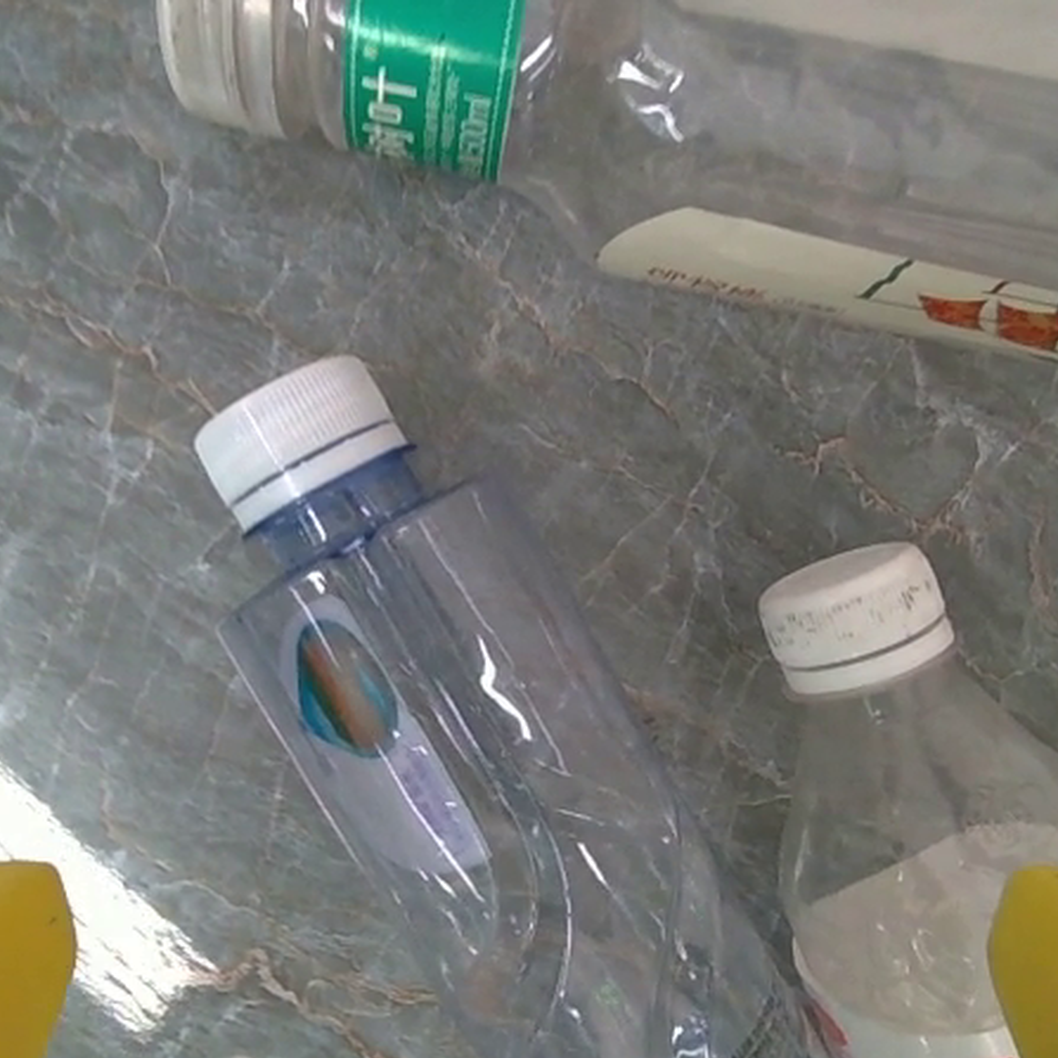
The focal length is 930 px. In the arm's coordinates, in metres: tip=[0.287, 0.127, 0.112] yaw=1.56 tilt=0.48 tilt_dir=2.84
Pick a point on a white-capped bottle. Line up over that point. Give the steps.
White-capped bottle: at (929, 794)
Where the gripper would land: (460, 734)
Offset right in the image ≈ 0.075 m
Offset up in the image ≈ -0.003 m
Image right, in the arm's axes = (cos(yaw), sin(yaw)) = (cos(1.56), sin(1.56)) = (0.011, 1.000)
Image up, in the arm's axes = (-sin(yaw), cos(yaw)) = (-1.000, 0.011)
Move = offset right × image right + offset up × image up = 0.075 × (0.011, 1.000) + (-0.003) × (-1.000, 0.011) = (0.004, 0.075) m
Goal = tip + move = (0.287, 0.127) + (0.004, 0.075) = (0.291, 0.202) m
Distance to move = √(0.004² + 0.075²) = 0.075 m
Lined up before the move (within 0.02 m)? 0.075 ≥ 0.02, so no
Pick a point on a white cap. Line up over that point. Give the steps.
White cap: at (855, 621)
Where the gripper would land: (460, 734)
Offset right in the image ≈ 0.065 m
Offset up in the image ≈ 0.026 m
Image right, in the arm's axes = (cos(yaw), sin(yaw)) = (cos(1.56), sin(1.56)) = (0.011, 1.000)
Image up, in the arm's axes = (-sin(yaw), cos(yaw)) = (-1.000, 0.011)
Move = offset right × image right + offset up × image up = 0.065 × (0.011, 1.000) + 0.026 × (-1.000, 0.011) = (-0.025, 0.065) m
Goal = tip + move = (0.287, 0.127) + (-0.025, 0.065) = (0.262, 0.192) m
Distance to move = √((-0.025)² + 0.065²) = 0.070 m
Lined up before the move (within 0.02 m)? 0.070 ≥ 0.02, so no
